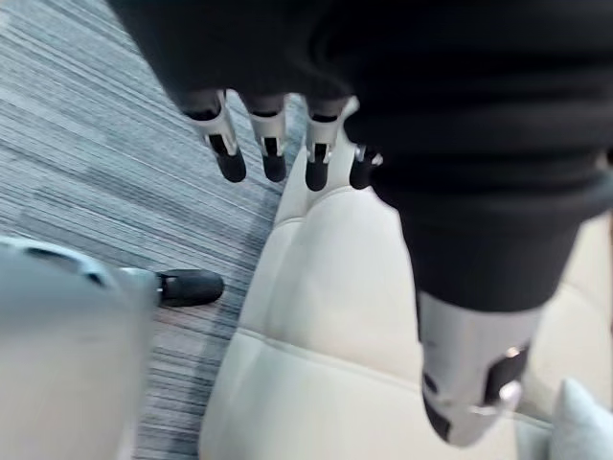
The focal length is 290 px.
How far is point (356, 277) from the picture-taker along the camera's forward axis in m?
0.264

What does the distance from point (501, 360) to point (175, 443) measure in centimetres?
62.1

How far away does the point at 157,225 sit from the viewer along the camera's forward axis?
0.541 meters

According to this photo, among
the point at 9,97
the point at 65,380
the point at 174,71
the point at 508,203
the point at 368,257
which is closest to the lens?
the point at 508,203

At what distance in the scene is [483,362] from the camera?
0.069 m

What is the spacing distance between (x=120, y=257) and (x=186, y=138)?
260 mm

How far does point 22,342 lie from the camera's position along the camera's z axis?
14.7cm

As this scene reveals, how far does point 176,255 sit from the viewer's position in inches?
21.58

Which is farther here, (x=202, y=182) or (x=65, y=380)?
(x=202, y=182)

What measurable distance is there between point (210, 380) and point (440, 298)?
58.8 centimetres

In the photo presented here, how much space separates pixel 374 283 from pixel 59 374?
0.728ft

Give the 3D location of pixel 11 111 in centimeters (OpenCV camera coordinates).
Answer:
(-51.1, -21.6, 48.0)

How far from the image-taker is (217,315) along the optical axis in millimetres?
565

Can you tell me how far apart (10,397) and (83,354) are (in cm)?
3.5

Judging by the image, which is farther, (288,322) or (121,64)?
(121,64)

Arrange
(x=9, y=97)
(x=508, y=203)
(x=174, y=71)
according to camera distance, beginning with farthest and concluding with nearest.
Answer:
(x=9, y=97), (x=174, y=71), (x=508, y=203)

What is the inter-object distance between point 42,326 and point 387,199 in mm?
200

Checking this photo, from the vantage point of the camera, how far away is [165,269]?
537 mm

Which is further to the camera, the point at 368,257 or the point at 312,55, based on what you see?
the point at 368,257

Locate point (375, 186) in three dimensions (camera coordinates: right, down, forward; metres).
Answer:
(0.013, -0.012, 0.063)

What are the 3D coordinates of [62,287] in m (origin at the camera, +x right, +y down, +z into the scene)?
(-0.165, 0.031, 0.190)

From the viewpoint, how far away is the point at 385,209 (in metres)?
0.286

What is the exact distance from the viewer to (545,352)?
0.341m
